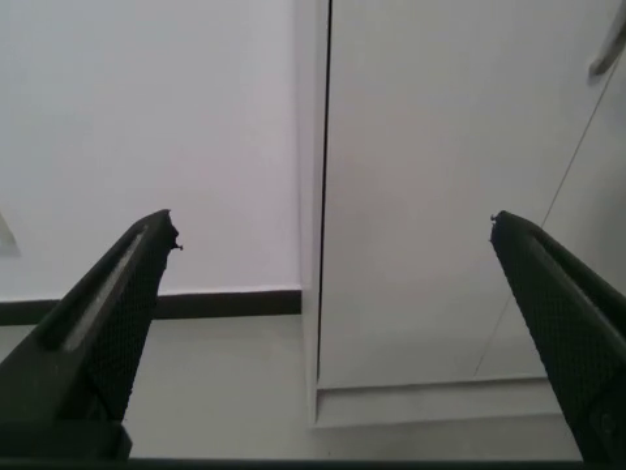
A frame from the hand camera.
<question>Find the depth of pixel [612, 41]. In inches, please. Roughly is fine.</question>
<answer>Approx. 13 inches.</answer>
<question>depth of pixel [224, 139]
In inches, please. Roughly is fine.</question>
<answer>Approx. 23 inches.</answer>
<question>the depth at pixel [257, 218]? In inches, please. Roughly is fine.</question>
<answer>Approx. 26 inches.</answer>
<question>Of the two, pixel [264, 184] and pixel [232, 82], which one is farther back?</question>
<answer>Pixel [264, 184].</answer>
<question>How far is pixel [257, 218] to pixel [39, 169]? In inches, please. Roughly is fine.</question>
<answer>Approx. 12 inches.</answer>
<question>ok so pixel [39, 169] and pixel [360, 60], which one is further away from the camera in this shot</question>
<answer>Pixel [39, 169].</answer>
